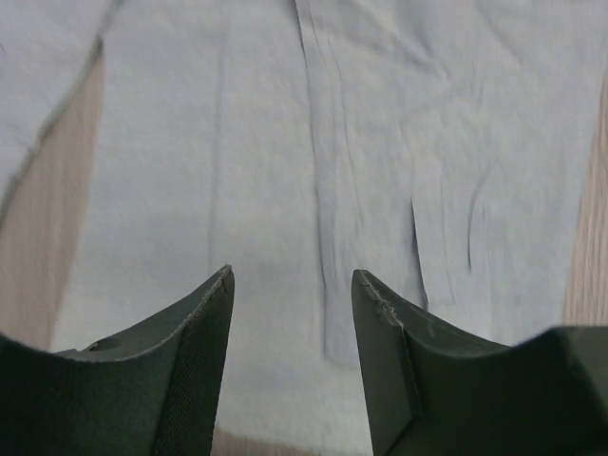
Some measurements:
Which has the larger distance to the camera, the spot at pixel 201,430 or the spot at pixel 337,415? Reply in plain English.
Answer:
Out of the spot at pixel 201,430 and the spot at pixel 337,415, the one further from the camera is the spot at pixel 337,415.
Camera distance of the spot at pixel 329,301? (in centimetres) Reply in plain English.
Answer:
The spot at pixel 329,301 appears at a camera distance of 26.3cm.
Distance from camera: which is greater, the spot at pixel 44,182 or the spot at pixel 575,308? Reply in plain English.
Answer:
Between the spot at pixel 44,182 and the spot at pixel 575,308, the more distant from the lens is the spot at pixel 44,182.
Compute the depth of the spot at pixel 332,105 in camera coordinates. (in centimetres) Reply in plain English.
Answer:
The distance from the camera to the spot at pixel 332,105 comes out to 26.3cm.
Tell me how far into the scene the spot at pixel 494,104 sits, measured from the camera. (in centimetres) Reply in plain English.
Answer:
In camera coordinates, the spot at pixel 494,104 has a depth of 24.9cm.
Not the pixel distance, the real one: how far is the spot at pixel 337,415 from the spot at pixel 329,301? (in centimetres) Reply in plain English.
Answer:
The real-world distance between the spot at pixel 337,415 and the spot at pixel 329,301 is approximately 8.1cm.
